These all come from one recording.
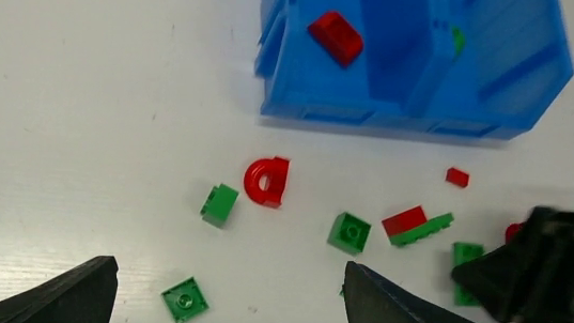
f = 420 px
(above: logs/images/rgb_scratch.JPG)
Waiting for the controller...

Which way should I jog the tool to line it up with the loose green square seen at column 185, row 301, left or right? Left.
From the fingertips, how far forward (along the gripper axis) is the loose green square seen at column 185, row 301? About 10.3 centimetres.
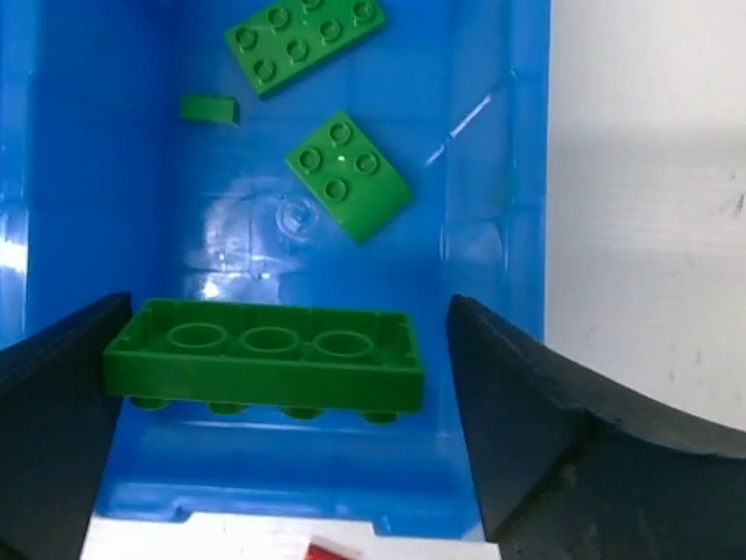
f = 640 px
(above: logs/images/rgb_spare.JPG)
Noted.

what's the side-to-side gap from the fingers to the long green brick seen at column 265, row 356 Left: 0.3 centimetres.
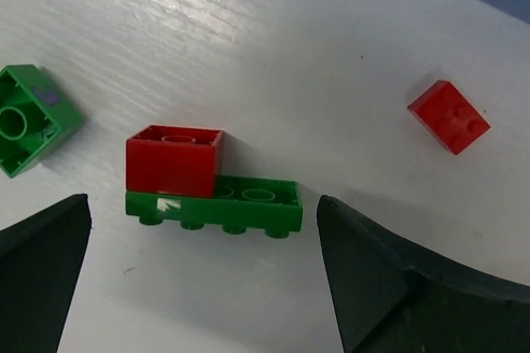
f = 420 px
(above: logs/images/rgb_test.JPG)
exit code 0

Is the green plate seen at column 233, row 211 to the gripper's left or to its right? Right.
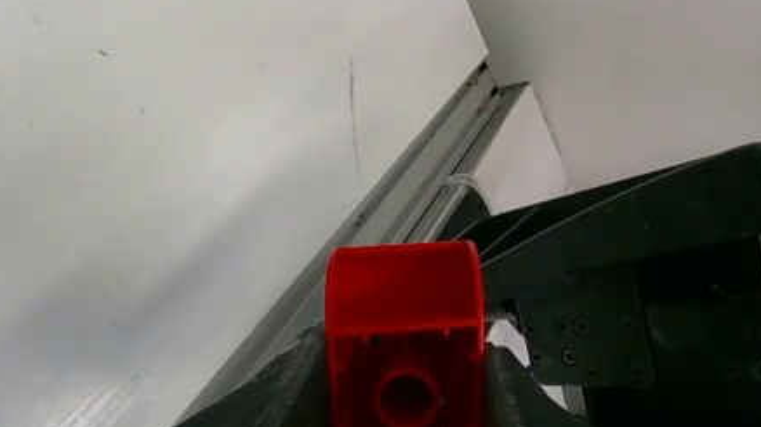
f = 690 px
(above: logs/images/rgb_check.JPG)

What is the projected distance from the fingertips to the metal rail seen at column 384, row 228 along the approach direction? About 29.1 centimetres.
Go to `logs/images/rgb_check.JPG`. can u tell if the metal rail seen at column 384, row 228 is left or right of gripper Left.
